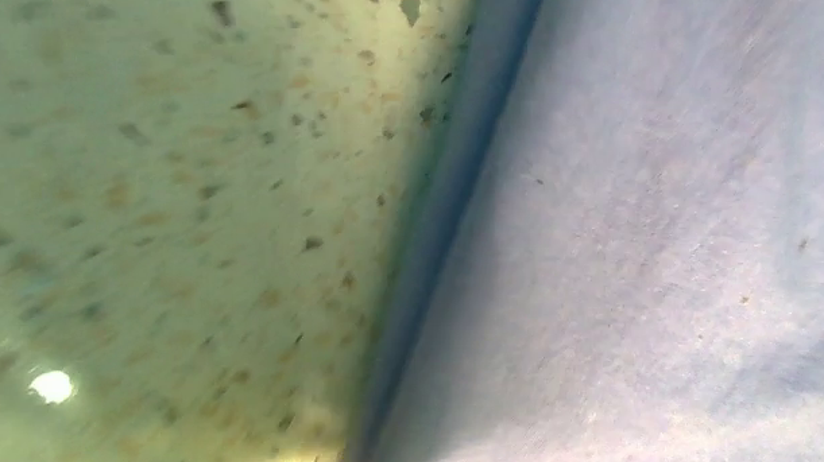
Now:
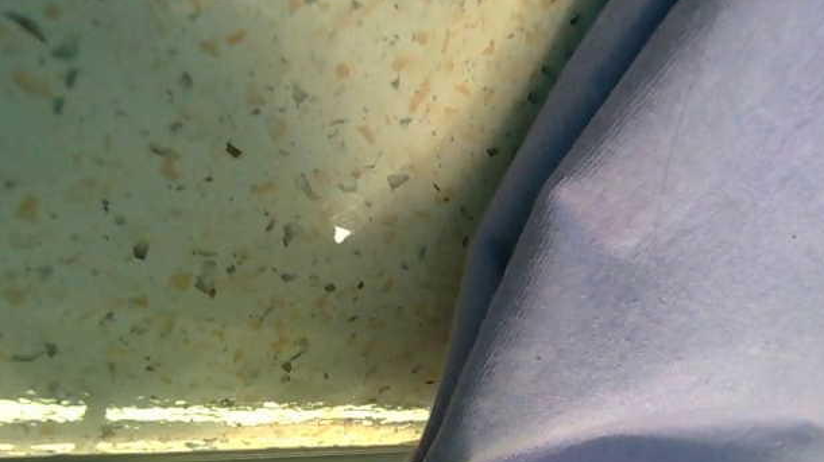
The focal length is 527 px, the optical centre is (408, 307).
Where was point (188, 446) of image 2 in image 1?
out of view
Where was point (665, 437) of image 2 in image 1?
out of view
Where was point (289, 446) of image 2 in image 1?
out of view
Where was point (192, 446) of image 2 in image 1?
out of view
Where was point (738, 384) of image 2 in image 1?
out of view
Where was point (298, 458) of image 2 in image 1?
out of view
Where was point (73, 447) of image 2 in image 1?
out of view
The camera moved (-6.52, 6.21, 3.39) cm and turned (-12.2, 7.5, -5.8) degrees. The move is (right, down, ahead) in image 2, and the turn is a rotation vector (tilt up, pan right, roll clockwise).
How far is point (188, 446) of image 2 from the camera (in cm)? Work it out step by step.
In image 1: out of view, so can't triangulate
Estimated depth ≈ 9.7 cm
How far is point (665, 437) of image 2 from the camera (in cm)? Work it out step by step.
In image 1: out of view, so can't triangulate
Estimated depth ≈ 16.0 cm
